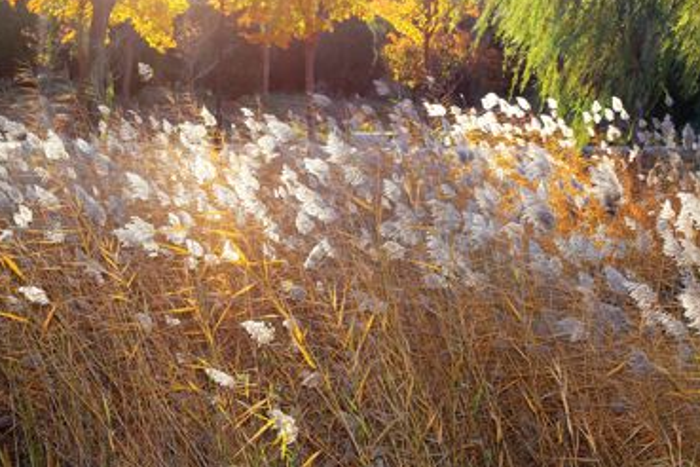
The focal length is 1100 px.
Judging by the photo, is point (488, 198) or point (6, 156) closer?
point (488, 198)

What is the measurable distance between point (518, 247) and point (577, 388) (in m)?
0.54

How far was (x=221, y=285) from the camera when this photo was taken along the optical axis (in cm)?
388

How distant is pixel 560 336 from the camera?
348 centimetres

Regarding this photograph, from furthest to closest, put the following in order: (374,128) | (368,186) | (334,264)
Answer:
(374,128), (368,186), (334,264)

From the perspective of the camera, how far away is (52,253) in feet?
13.7

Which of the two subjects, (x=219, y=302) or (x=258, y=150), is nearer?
(x=219, y=302)

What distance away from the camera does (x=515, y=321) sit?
3.57 meters

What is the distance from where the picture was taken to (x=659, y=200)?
6.83 metres

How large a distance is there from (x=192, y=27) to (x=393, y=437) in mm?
24021

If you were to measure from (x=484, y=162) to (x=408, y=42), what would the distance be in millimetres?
21850

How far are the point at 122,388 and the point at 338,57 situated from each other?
26.5 meters

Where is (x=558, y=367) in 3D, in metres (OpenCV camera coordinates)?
(0.57, 0.36, 3.05)

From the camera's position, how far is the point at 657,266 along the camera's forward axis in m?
4.78

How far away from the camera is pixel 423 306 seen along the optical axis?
372 centimetres

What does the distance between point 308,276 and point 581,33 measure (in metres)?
8.82

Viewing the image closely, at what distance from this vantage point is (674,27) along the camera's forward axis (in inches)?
469

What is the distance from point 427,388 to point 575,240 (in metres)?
0.64

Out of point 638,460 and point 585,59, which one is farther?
point 585,59

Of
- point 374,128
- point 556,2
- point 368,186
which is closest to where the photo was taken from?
point 368,186

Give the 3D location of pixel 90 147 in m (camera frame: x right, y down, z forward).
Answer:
(-1.12, -0.37, 4.65)

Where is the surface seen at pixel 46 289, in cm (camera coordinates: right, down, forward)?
(-110, 20, 393)

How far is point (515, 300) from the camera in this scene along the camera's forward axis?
3.66 m
